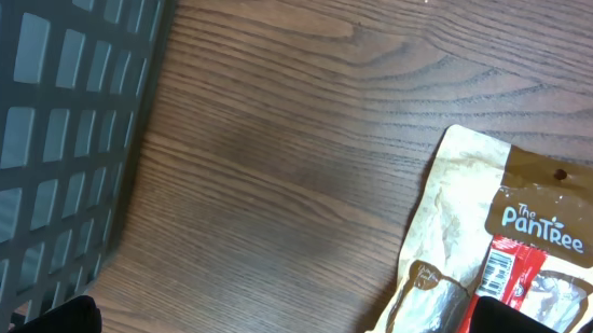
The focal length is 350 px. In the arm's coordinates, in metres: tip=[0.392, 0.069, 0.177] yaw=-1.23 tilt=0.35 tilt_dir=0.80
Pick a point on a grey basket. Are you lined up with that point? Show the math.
Grey basket: at (46, 63)
Where the gripper would land: (314, 202)
Gap right in the image ≈ -0.102 m
Gap up in the image ≈ 0.077 m
Image right, in the arm's axes = (cos(yaw), sin(yaw)) = (cos(-1.23), sin(-1.23)) = (0.334, -0.942)
Image up, in the arm's axes = (-sin(yaw), cos(yaw)) = (0.942, 0.334)
Move = gap right * image right + gap up * image up = -0.102 * (0.334, -0.942) + 0.077 * (0.942, 0.334) = (0.038, 0.122) m
Target = tip + move = (0.392, 0.069) + (0.038, 0.122) = (0.430, 0.191) m
Length of the move = sqrt(0.038^2 + 0.122^2) = 0.128 m
Lined up (within 0.02 m)? 0.128 >= 0.02, so no
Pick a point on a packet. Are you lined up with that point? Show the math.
Packet: at (533, 200)
Where the gripper would land: (314, 202)
Gap right in the image ≈ 0.145 m
Gap up in the image ≈ 0.010 m
Image right, in the arm's axes = (cos(yaw), sin(yaw)) = (cos(-1.23), sin(-1.23)) = (0.334, -0.942)
Image up, in the arm's axes = (-sin(yaw), cos(yaw)) = (0.942, 0.334)
Move = gap right * image right + gap up * image up = 0.145 * (0.334, -0.942) + 0.010 * (0.942, 0.334) = (0.058, -0.133) m
Target = tip + move = (0.392, 0.069) + (0.058, -0.133) = (0.450, -0.064) m
Length of the move = sqrt(0.058^2 + (-0.133)^2) = 0.145 m
Lined up (within 0.02 m)? 0.145 >= 0.02, so no
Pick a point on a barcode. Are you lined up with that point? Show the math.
Barcode: at (499, 261)
Where the gripper would land: (314, 202)
Gap right in the image ≈ 0.123 m
Gap up in the image ≈ -0.029 m
Image right, in the arm's axes = (cos(yaw), sin(yaw)) = (cos(-1.23), sin(-1.23)) = (0.334, -0.942)
Image up, in the arm's axes = (-sin(yaw), cos(yaw)) = (0.942, 0.334)
Move = gap right * image right + gap up * image up = 0.123 * (0.334, -0.942) + (-0.029) * (0.942, 0.334) = (0.014, -0.126) m
Target = tip + move = (0.392, 0.069) + (0.014, -0.126) = (0.406, -0.057) m
Length of the move = sqrt(0.014^2 + (-0.126)^2) = 0.127 m
Lined up (within 0.02 m)? 0.127 >= 0.02, so no
